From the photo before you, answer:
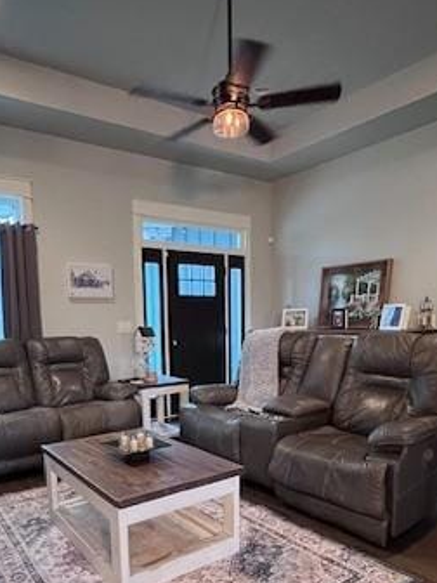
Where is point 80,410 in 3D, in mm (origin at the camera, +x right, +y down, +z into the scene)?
(-1147, 998, 3591)

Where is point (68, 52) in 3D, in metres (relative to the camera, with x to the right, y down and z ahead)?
(-1.18, -1.78, 3.89)

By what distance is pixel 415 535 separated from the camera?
2.38m

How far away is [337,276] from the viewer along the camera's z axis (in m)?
5.45

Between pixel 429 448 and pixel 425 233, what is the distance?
2884 millimetres

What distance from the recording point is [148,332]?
4.75 metres

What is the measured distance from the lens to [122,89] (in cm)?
451

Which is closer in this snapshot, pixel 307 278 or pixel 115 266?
pixel 115 266

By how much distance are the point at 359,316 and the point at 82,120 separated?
3.36 meters

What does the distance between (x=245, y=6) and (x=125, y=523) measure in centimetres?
337

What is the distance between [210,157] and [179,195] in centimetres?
53

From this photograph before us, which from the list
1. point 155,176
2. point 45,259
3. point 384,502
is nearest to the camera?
point 384,502

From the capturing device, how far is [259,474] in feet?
9.36

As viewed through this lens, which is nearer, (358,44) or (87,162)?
(358,44)

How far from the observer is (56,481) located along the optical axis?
8.83 ft

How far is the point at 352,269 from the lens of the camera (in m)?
5.30

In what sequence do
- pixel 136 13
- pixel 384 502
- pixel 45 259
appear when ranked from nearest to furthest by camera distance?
1. pixel 384 502
2. pixel 136 13
3. pixel 45 259

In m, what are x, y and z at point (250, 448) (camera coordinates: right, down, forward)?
(0.21, 1.07, 2.94)

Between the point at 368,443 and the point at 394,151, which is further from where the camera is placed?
the point at 394,151

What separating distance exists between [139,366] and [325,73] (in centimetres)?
321

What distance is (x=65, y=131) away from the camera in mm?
4553

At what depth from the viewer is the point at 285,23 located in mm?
3756

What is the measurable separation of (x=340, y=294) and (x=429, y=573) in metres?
3.62
